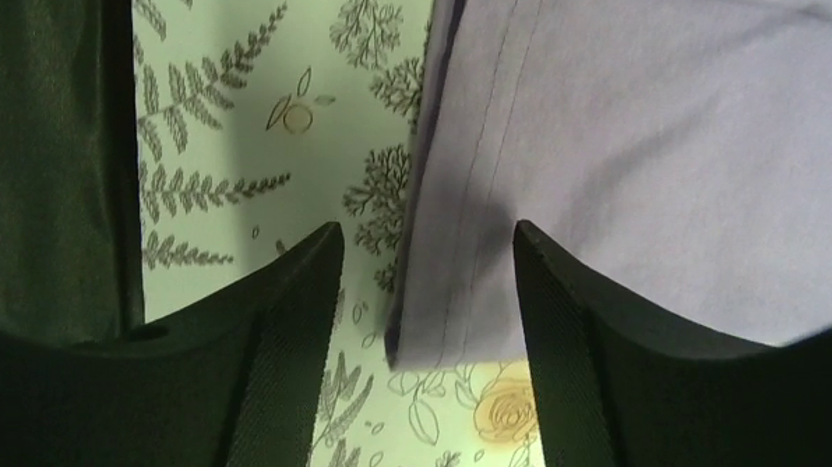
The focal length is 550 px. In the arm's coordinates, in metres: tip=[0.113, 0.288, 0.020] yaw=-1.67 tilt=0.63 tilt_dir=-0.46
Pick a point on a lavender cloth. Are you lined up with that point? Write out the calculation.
Lavender cloth: at (660, 91)
Spot straight below the gripper: (419, 224)
Gap right in the picture ≈ 0.073 m
Gap up in the picture ≈ 0.034 m
Picture right, in the arm's axes = (cos(yaw), sin(yaw)) = (cos(-1.67), sin(-1.67)) = (-0.099, -0.995)
Picture up, in the arm's axes = (-sin(yaw), cos(yaw)) = (0.995, -0.099)
Move = gap right × picture right + gap up × picture up = 0.073 × (-0.099, -0.995) + 0.034 × (0.995, -0.099) = (0.027, -0.076) m
Goal = tip + move = (0.113, 0.288) + (0.027, -0.076) = (0.140, 0.212) m
Distance to move = √(0.027² + (-0.076)²) = 0.081 m
Lined up (within 0.02 m)? 0.081 ≥ 0.02, so no
